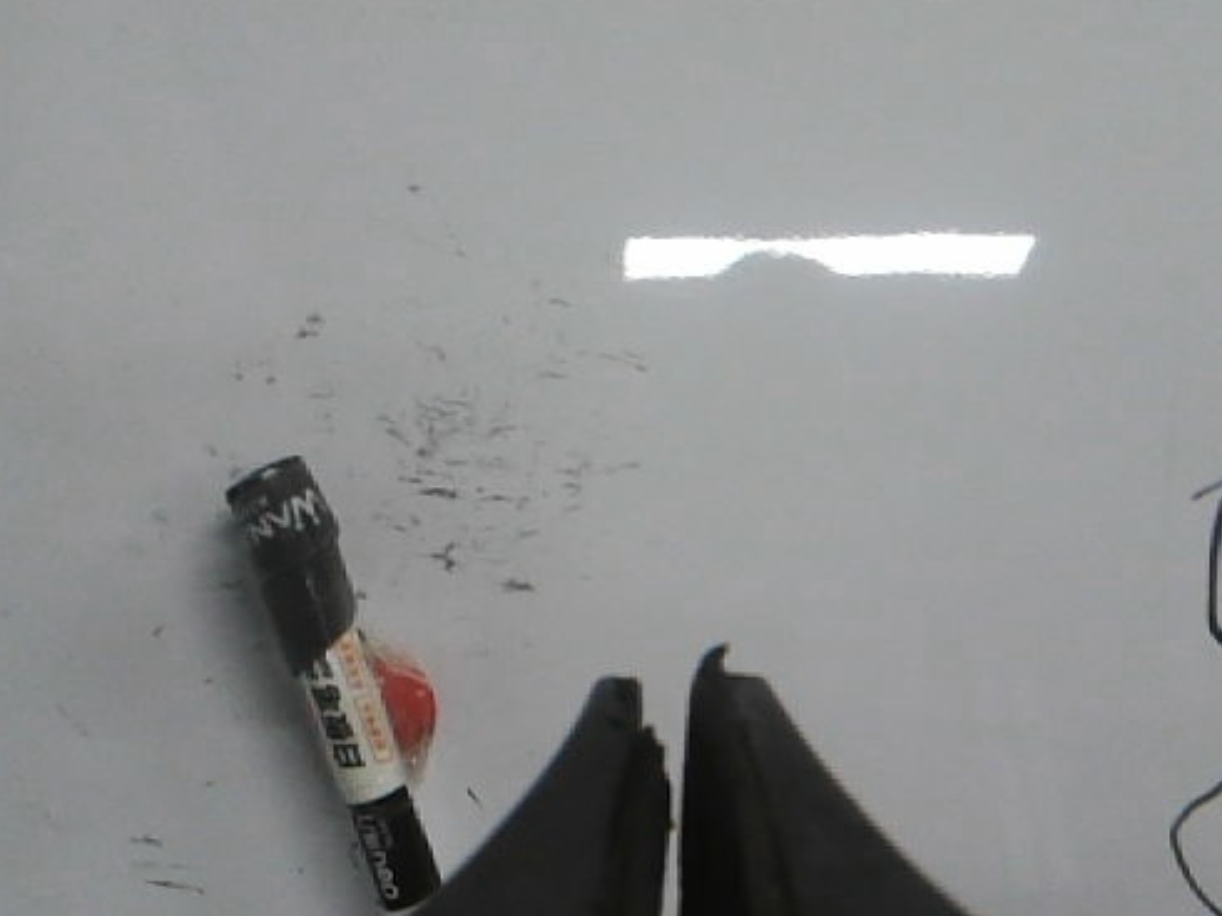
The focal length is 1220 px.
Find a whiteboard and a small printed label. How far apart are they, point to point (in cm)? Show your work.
Whiteboard: at (245, 205), depth ≈ 28.6 cm
Small printed label: at (344, 690), depth ≈ 27.9 cm
Gap across the image ≈ 11.5 cm
Depth gap = 28.6 − 27.9 = 0.7 cm
Straight-line distance = √(gap across the image² + depth gap²) = √(11.5² + 0.7²) = 11.5 cm
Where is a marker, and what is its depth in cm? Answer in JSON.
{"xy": [277, 504], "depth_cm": 27.1}
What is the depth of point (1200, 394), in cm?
32.2
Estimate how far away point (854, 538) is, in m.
0.315
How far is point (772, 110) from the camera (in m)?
0.298
